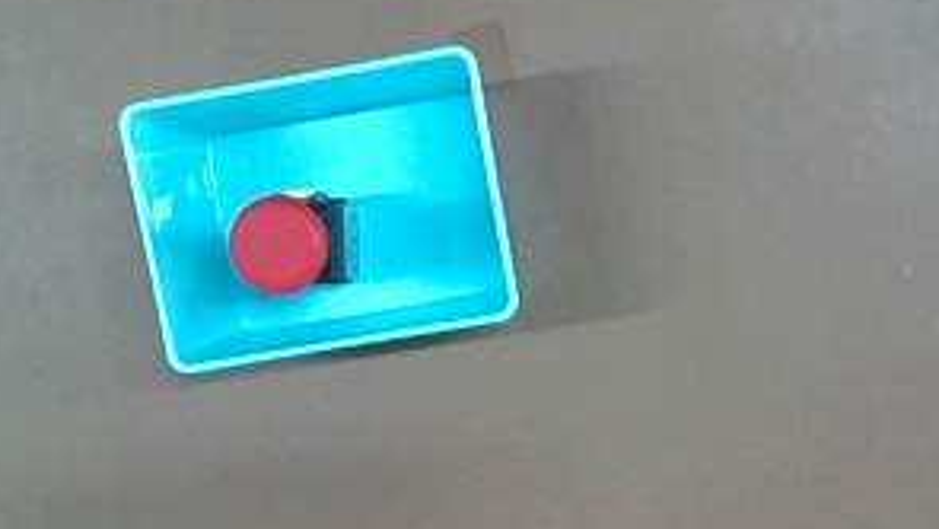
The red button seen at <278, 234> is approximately 3.8 centimeters in width.
